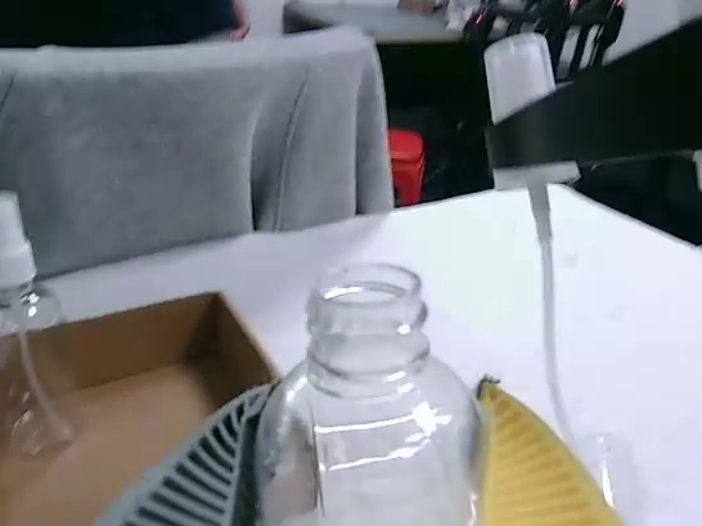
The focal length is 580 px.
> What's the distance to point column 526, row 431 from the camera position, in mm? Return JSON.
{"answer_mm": 100}
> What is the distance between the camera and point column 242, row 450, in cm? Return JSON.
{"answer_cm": 9.5}
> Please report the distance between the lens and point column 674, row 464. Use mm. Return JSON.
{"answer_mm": 339}
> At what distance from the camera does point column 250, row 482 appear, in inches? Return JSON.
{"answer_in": 3.7}
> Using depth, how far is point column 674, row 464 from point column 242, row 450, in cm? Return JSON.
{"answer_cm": 33.0}
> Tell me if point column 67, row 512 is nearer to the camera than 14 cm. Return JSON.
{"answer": false}
